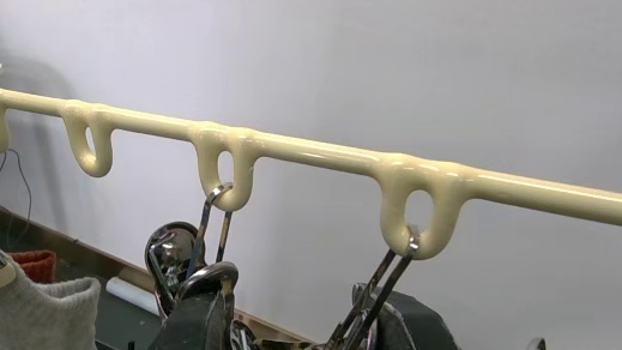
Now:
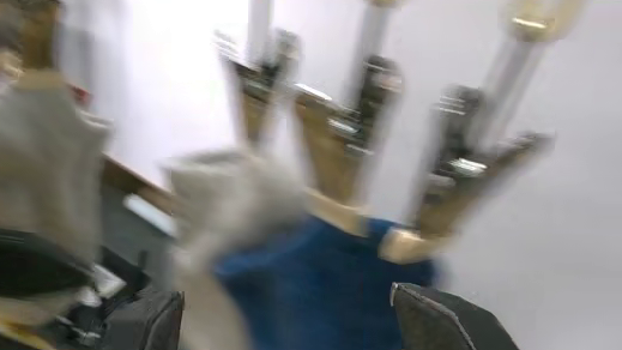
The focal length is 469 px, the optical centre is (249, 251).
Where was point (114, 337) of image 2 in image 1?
on the gripper
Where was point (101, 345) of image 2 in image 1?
on the gripper
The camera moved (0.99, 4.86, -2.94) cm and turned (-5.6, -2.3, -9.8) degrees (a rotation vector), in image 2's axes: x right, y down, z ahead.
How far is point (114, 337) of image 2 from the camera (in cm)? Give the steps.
Match in image 1: it moves with the camera, so can't triangulate
Depth ~ 7.6 cm
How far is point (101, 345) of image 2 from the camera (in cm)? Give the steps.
Match in image 1: it moves with the camera, so can't triangulate
Depth ~ 7.5 cm
